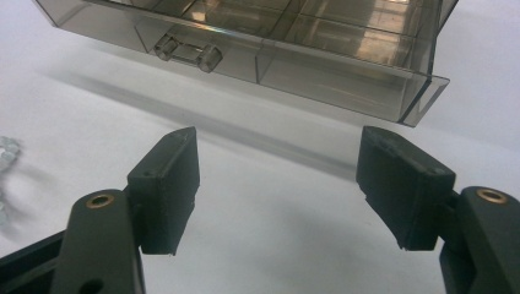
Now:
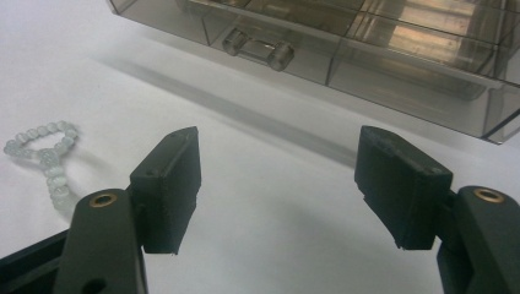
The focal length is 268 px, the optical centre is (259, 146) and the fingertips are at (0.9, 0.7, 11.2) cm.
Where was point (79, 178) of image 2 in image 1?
[21, 193]
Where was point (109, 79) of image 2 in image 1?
[55, 91]
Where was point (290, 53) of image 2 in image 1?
[217, 54]
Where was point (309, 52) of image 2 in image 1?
[238, 53]
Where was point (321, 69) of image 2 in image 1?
[251, 68]
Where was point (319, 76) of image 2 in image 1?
[250, 75]
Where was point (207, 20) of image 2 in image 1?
[141, 28]
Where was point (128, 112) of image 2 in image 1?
[74, 123]
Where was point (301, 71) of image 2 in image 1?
[232, 72]
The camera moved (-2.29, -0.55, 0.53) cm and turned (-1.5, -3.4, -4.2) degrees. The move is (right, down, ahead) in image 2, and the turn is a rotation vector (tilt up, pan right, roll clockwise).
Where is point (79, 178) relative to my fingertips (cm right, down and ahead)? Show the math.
Match in image 1: (21, 193)
Lens distortion: small
Corrected for the turn = (21, 193) rotated by (1.5, 3.4, 4.2) degrees = (46, 168)
Disparity in x = 46 - 79 = -33 px
Pixels from centre = 46 - 259 = -213 px
Depth = (focal length * move right - pixels from centre * move ahead) / disparity = (268 * (-2.29) - (-213) * 0.53) / (-33) = (-613.72 - (-112.89)) / (-33) = -500.83 / (-33) = 15.2 cm
Right of the camera = (x - centre x) * depth / focal length = (79 - 259) * 15.2 / 268 = -10.2 cm
Down from the camera = (y - centre y) * depth / focal length = (178 - 146) * 15.2 / 268 = 1.8 cm
From the fingertips = (right, down, depth) - fingertips = (-10.2, 1.8, 15.2) - (0.9, 0.7, 11.2) = (-11.1, 1.1, 4.0) cm
Is that point where the fingertips would close? no
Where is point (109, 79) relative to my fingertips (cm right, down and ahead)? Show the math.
Match in image 1: (55, 91)
Lens distortion: small
Corrected for the turn = (55, 91) rotated by (1.5, 3.4, 4.2) degrees = (82, 72)
Disparity in x = 82 - 109 = -27 px
Pixels from centre = 82 - 259 = -177 px
Depth = (focal length * move right - pixels from centre * move ahead) / disparity = (268 * (-2.29) - (-177) * 0.53) / (-27) = (-613.72 - (-93.81)) / (-27) = -519.91 / (-27) = 19.3 cm
Right of the camera = (x - centre x) * depth / focal length = (109 - 259) * 19.3 / 268 = -10.8 cm
Down from the camera = (y - centre y) * depth / focal length = (79 - 146) * 19.3 / 268 = -4.8 cm
From the fingertips = (right, down, depth) - fingertips = (-10.8, -4.8, 19.3) - (0.9, 0.7, 11.2) = (-11.7, -5.5, 8.1) cm
Is that point where the fingertips would close? no
